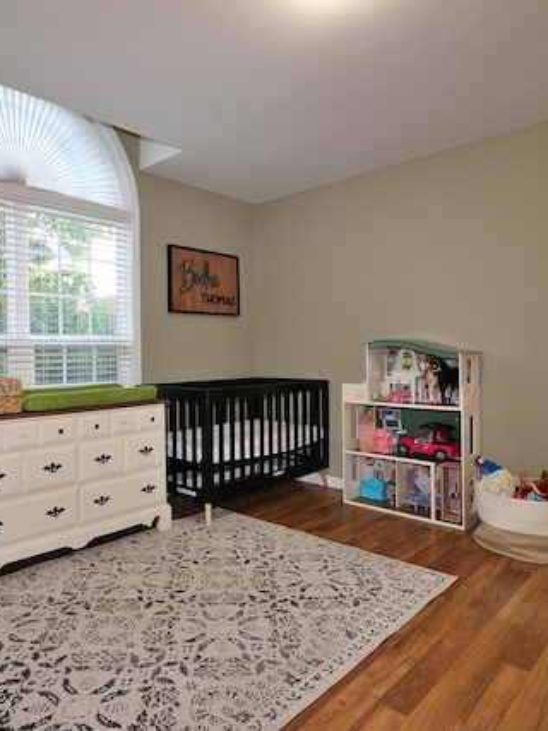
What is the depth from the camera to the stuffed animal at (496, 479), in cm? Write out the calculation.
Edge pixels: (476, 467), (517, 483)
Physical size across the line of sight ≈ 23.7 cm
Apparent size = √((517 - 476)² + (483 - 467)²) = 44 px
Focal length ≈ 510 px
Distance = focal length × physical size / apparent size = 510 × 23.7 / 44 = 274.7 cm
